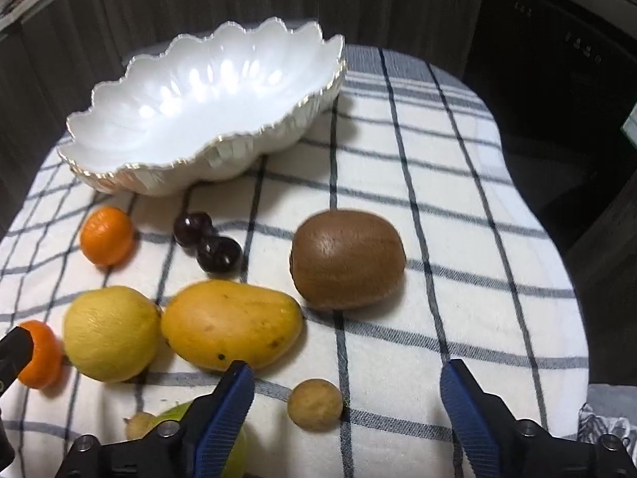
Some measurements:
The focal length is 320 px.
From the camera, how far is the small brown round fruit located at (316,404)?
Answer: 5.5 in
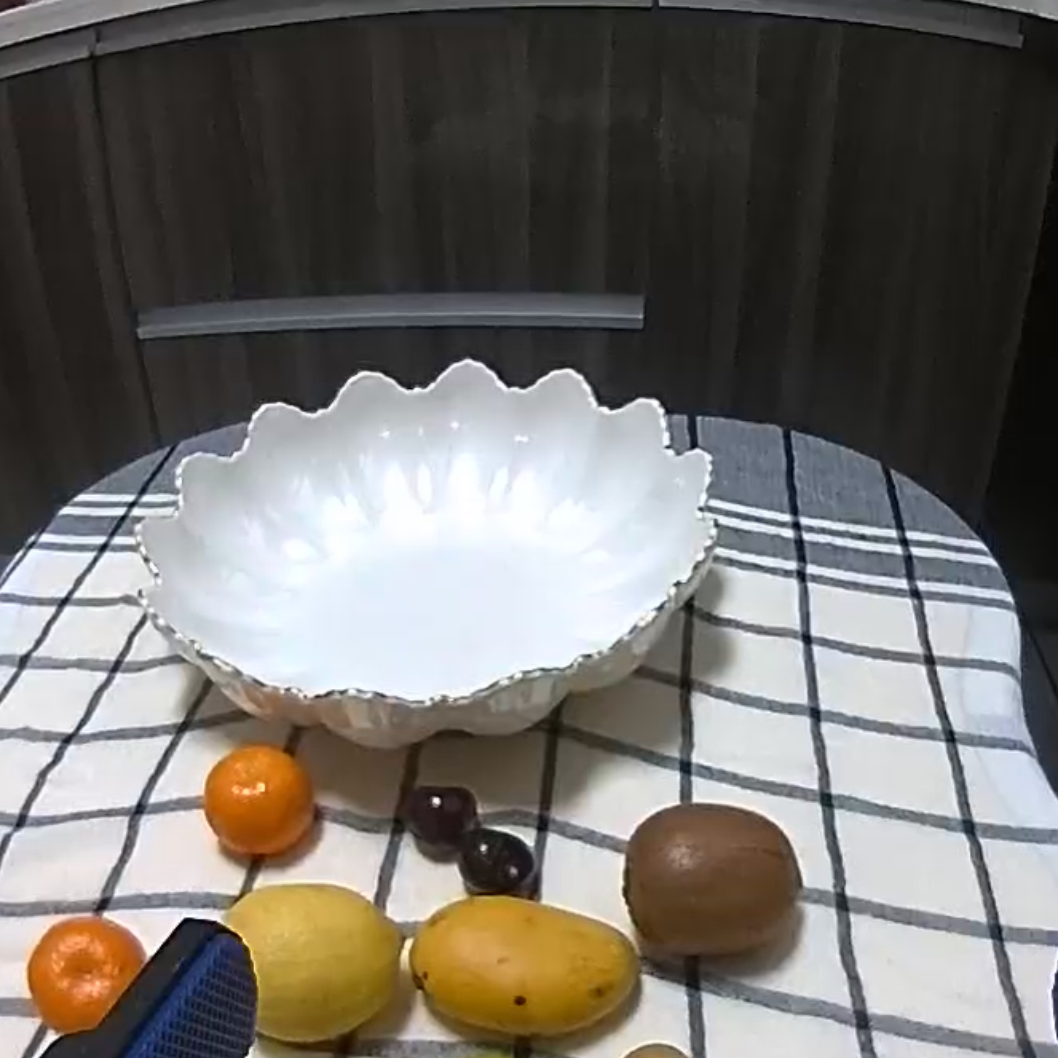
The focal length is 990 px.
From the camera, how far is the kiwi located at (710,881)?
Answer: 12.9 in
